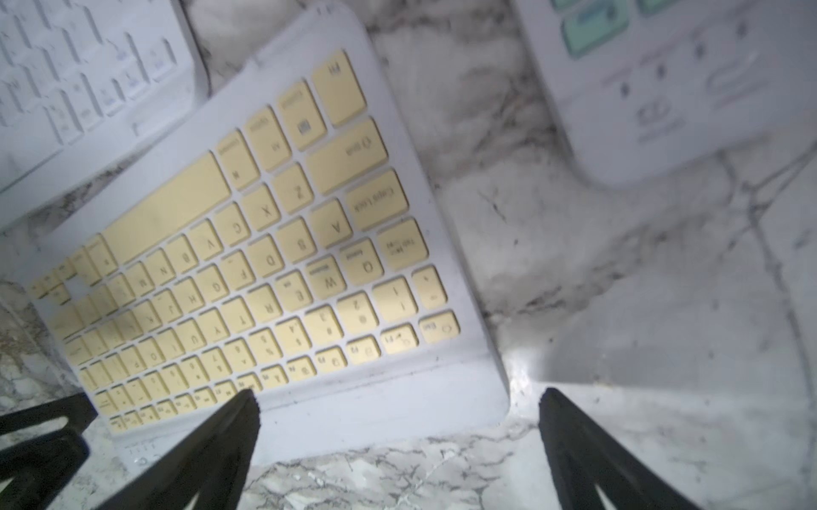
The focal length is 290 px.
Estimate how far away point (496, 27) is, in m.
0.086
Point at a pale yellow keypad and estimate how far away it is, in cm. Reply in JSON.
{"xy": [302, 121], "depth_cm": 10.8}
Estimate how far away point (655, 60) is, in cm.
7.7
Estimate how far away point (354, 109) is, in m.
0.102
